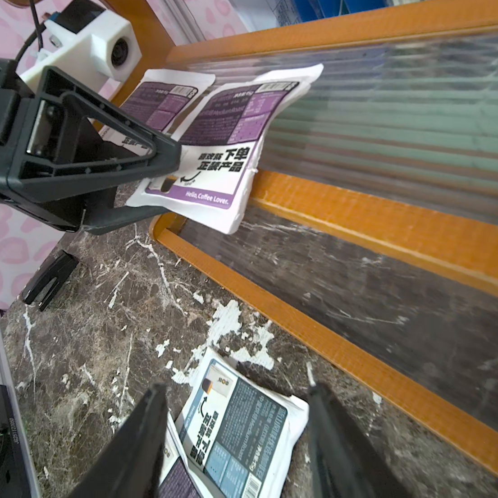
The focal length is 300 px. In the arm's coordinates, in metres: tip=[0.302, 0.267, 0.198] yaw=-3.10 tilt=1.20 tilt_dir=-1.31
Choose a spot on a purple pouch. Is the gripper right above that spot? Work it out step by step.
Purple pouch: at (222, 130)
Where the gripper would land: (360, 454)
Gap right in the picture ≈ -0.014 m
Gap up in the picture ≈ 0.150 m
Picture right, in the arm's axes = (cos(yaw), sin(yaw)) = (cos(-3.10), sin(-3.10)) = (-0.999, -0.042)
Picture up, in the arm's axes = (-sin(yaw), cos(yaw)) = (0.042, -0.999)
Move = gap right × picture right + gap up × picture up = -0.014 × (-0.999, -0.042) + 0.150 × (0.042, -0.999) = (0.020, -0.149) m
New position = tip + move = (0.302, 0.267) + (0.020, -0.149) = (0.322, 0.118) m
Length of the move = √(0.020² + (-0.149)²) = 0.150 m
Lined up (within 0.02 m)? 0.150 ≥ 0.02, so no
